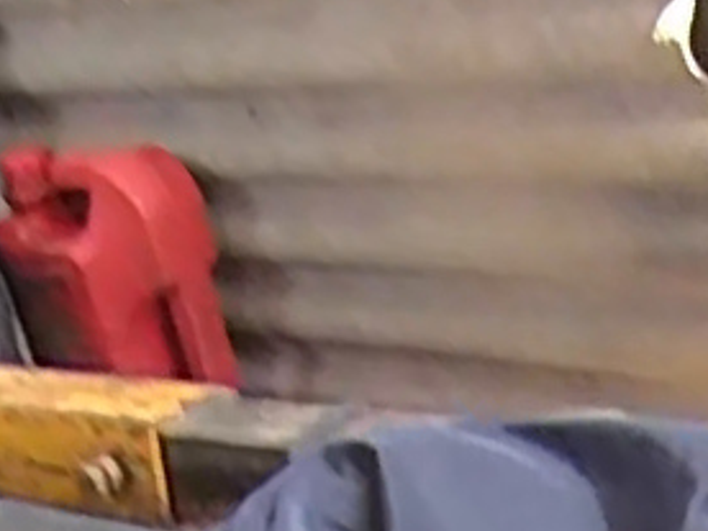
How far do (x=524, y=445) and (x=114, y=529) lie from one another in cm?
50.4

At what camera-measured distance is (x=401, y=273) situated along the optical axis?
45.58 inches

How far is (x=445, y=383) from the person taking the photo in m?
1.191

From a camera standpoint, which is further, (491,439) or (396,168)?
(396,168)

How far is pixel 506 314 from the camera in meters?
1.137

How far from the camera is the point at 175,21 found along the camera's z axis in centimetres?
117.4

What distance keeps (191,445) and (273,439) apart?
0.064 metres

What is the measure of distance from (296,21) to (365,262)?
0.600 feet

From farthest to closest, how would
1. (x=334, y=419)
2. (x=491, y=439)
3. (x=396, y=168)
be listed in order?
(x=396, y=168)
(x=334, y=419)
(x=491, y=439)

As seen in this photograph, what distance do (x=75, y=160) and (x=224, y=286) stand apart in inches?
5.84

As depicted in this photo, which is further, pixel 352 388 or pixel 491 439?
pixel 352 388

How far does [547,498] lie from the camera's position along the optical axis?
535 millimetres

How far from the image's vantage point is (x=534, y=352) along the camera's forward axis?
1149 millimetres

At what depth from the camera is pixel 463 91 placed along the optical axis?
106.7 cm

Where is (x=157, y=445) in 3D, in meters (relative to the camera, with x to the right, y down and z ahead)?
(-0.121, 0.112, 1.005)

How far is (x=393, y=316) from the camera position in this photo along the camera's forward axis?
1.197 m

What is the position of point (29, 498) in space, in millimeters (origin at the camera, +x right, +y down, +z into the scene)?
(-208, 151, 1047)

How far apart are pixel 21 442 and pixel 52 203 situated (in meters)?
0.265

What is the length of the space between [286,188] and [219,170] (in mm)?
72

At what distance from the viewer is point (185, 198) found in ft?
4.134

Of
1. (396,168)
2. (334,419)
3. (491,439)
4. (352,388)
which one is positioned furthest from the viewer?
(352,388)

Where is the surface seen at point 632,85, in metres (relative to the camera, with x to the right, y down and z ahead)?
(0.167, -0.108, 0.958)

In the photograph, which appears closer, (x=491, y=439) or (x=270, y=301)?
(x=491, y=439)
